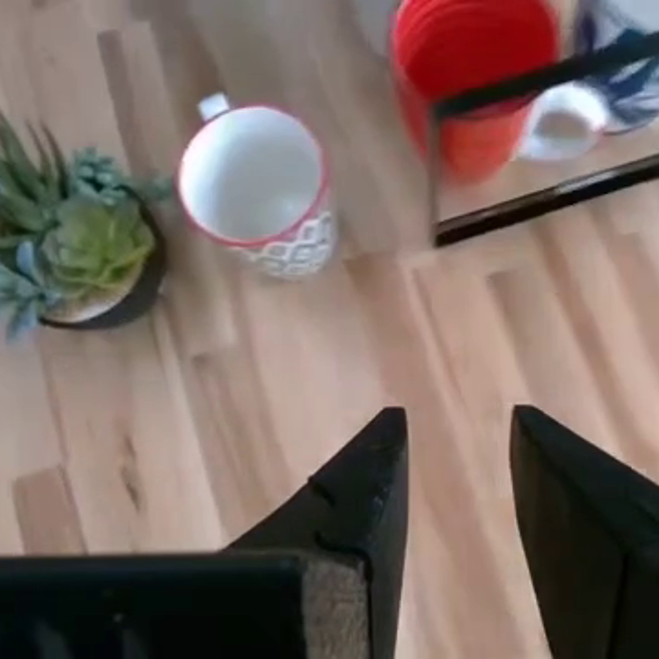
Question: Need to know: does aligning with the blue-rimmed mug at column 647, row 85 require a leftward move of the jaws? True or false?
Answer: False

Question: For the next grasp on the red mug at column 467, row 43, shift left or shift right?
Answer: Right!

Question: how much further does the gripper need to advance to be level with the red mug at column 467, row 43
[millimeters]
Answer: 280 millimeters along the approach axis.

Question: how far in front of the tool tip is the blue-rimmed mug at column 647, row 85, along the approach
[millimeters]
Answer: Around 225 millimeters forward.

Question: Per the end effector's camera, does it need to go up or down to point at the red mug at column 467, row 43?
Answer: The answer is up.

